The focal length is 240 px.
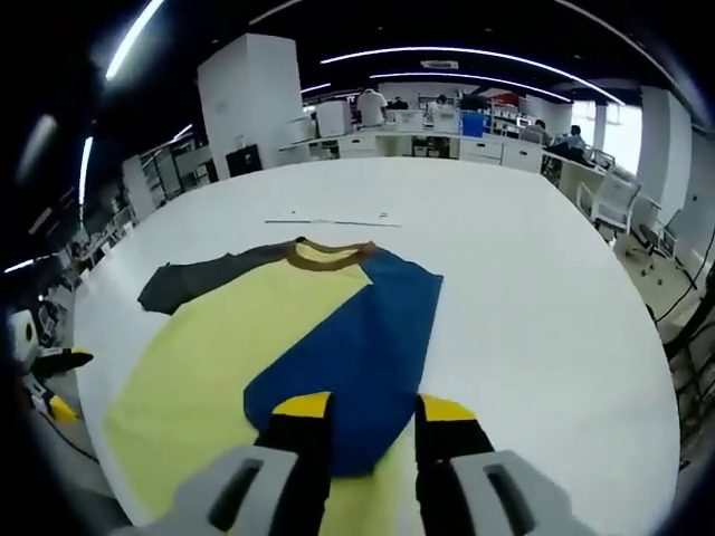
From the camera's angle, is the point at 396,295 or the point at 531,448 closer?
the point at 531,448

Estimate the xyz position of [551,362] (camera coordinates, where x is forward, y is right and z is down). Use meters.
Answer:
(0.163, 0.170, 0.072)

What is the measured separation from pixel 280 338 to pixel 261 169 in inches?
111.80

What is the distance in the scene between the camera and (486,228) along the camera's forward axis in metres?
0.348

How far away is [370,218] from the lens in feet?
1.329

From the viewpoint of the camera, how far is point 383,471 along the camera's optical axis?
0.403 ft

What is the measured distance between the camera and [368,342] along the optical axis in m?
0.203

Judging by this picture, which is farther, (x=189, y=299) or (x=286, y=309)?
(x=189, y=299)

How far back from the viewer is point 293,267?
30.4 cm

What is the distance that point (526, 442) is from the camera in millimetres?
119

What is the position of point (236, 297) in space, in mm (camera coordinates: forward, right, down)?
(272, -174, 16)

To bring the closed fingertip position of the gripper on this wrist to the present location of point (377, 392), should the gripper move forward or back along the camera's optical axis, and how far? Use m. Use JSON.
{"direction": "forward", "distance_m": 0.038}

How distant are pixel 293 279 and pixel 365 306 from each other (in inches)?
4.22

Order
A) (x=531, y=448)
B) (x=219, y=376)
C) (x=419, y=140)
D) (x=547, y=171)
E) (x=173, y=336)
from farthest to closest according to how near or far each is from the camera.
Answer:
(x=419, y=140)
(x=547, y=171)
(x=173, y=336)
(x=219, y=376)
(x=531, y=448)

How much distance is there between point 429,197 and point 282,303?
370mm

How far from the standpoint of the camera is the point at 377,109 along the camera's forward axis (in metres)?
3.484

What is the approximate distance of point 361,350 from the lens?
0.198m

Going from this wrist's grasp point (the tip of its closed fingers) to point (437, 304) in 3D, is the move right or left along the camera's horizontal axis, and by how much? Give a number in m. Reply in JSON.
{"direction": "right", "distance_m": 0.057}

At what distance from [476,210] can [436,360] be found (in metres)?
0.331

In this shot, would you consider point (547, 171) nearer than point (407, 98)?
Yes

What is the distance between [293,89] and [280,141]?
37.17 inches

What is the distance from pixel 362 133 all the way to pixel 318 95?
416.5 centimetres

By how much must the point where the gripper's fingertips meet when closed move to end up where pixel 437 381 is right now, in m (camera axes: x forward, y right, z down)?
(0.048, 0.044, 0.023)

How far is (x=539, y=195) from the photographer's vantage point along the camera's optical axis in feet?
1.555

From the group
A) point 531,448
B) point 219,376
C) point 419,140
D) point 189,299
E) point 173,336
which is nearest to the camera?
point 531,448

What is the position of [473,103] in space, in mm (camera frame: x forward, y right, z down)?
(3740, 2338, -4120)

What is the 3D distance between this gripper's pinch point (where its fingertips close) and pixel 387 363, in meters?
0.057
